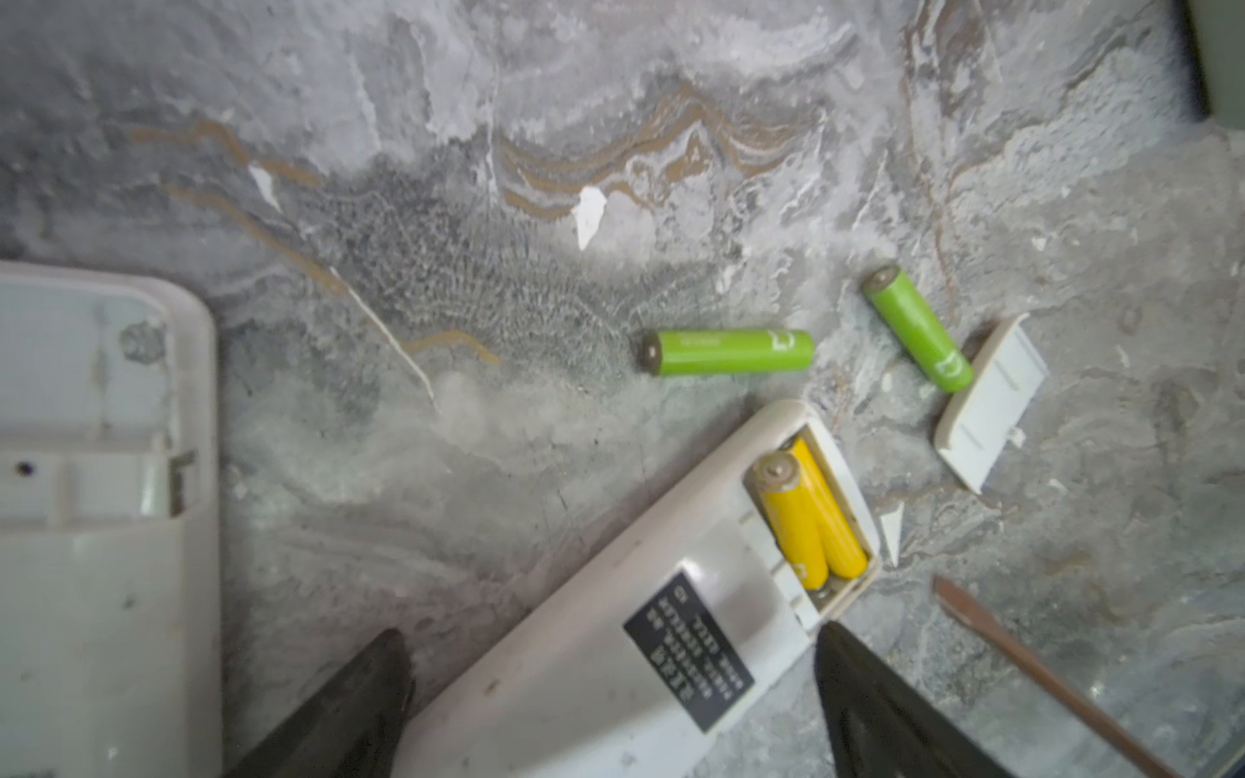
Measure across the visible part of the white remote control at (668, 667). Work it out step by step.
True span ≈ 5.3 cm
Edges: (581, 569), (725, 731)
Span in pixels = √((725 − 581)² + (731 − 569)²) = 217 px
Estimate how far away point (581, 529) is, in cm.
10.9
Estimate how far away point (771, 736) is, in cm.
13.6
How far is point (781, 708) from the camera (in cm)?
13.5
